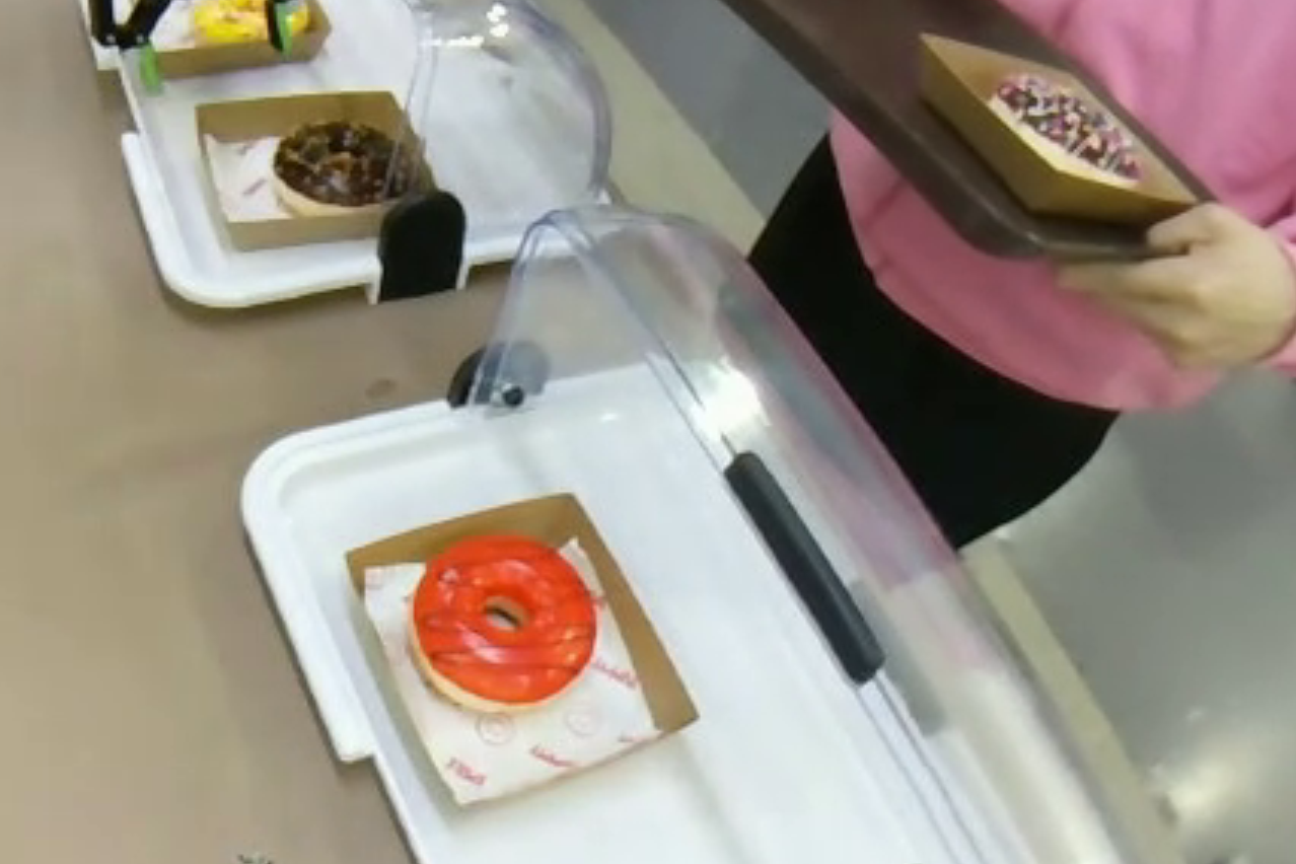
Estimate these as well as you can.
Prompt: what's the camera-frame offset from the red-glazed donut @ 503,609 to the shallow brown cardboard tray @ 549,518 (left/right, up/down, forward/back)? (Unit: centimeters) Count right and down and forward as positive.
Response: [+2.2, -4.7, +4.1]

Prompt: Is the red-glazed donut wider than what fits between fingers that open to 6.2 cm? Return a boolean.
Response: true

